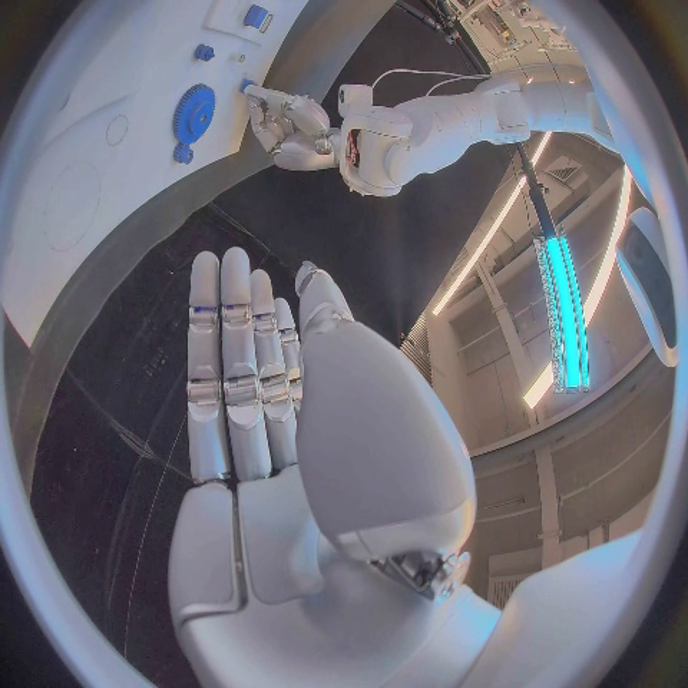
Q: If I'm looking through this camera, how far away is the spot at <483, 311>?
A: 243.2 cm
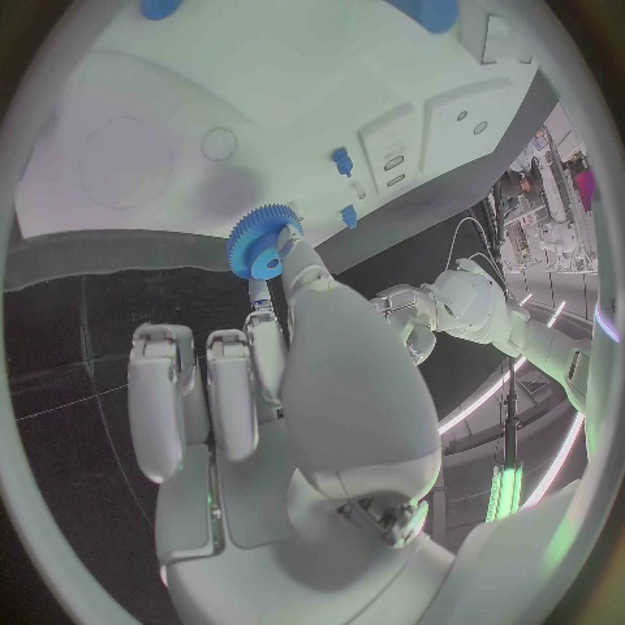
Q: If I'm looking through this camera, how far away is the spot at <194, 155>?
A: 8.1 cm
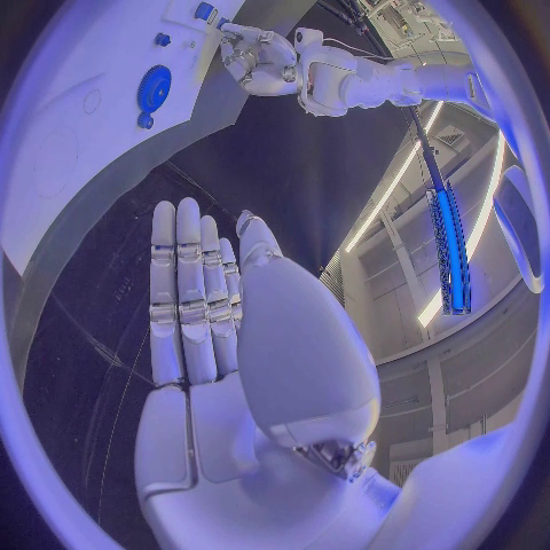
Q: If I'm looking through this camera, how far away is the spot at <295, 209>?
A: 107.3 cm
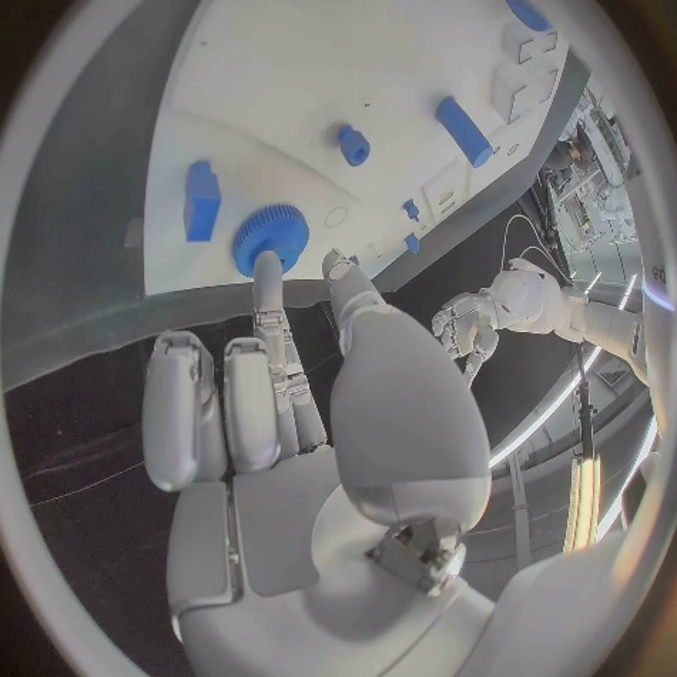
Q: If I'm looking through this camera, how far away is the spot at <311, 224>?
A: 15.1 cm
